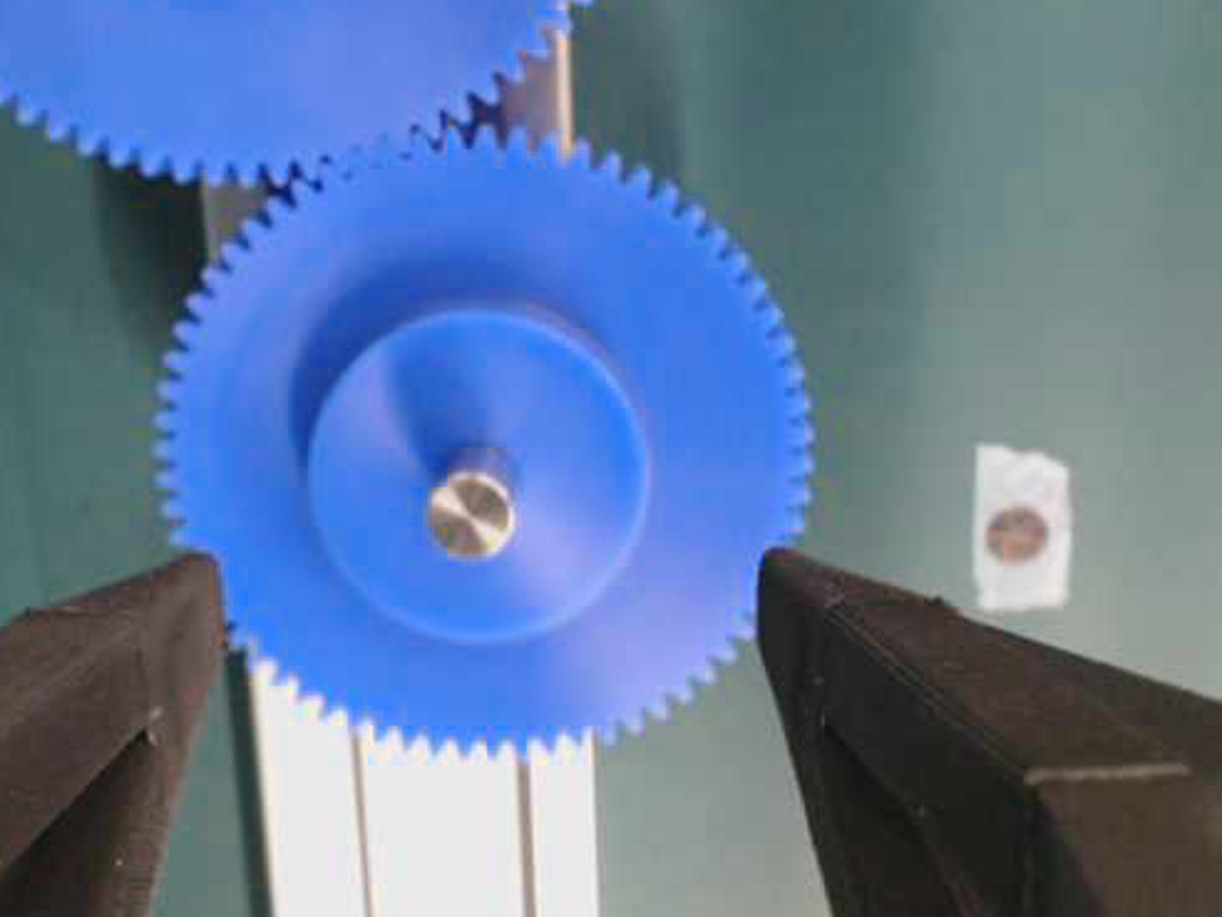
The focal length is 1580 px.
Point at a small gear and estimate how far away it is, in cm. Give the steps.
Pixel: (485, 413)
Edge pixels: (162, 443), (808, 443)
Apparent size = 808 - 162 = 646 px
Actual size ≈ 9.8 cm
Distance from the camera = focal length × actual size / apparent size = 1580 × 9.8 / 646 = 24.0 cm
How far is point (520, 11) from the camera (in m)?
0.231
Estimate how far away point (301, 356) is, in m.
0.234
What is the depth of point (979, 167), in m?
0.283
